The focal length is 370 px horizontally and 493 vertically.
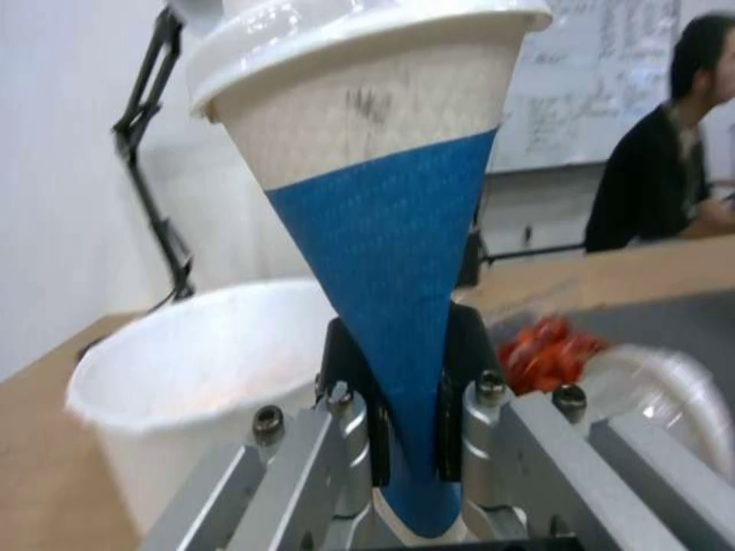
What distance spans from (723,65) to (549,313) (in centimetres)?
148.8

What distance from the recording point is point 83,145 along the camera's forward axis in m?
0.642

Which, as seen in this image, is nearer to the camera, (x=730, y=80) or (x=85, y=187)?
(x=85, y=187)

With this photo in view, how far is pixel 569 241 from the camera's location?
9.178 feet

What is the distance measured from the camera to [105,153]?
648 millimetres

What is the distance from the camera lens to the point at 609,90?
2.422m

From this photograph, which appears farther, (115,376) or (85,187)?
(85,187)

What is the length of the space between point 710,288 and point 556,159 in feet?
7.058

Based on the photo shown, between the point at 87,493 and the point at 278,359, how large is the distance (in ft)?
0.582

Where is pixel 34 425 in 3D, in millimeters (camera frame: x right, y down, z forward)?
(-364, 120, 405)

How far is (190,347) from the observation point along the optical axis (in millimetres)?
358

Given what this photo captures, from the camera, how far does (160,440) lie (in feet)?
0.662

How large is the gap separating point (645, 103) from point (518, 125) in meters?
0.889

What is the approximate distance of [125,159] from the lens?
58.9 centimetres

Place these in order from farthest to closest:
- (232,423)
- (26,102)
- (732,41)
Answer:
(732,41)
(26,102)
(232,423)

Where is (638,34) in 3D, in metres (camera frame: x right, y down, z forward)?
(1.757, -1.188, 2.369)

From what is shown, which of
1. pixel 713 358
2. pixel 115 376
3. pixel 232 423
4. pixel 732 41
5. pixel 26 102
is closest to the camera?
pixel 232 423

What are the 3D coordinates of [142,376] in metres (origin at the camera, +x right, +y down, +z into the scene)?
(-0.187, 0.061, 0.309)

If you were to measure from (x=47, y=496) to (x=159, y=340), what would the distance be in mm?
128

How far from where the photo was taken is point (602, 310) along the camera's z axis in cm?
53.1

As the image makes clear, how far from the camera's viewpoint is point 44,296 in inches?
26.71

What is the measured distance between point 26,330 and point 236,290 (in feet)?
1.892

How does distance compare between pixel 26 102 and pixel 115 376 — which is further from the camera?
pixel 26 102
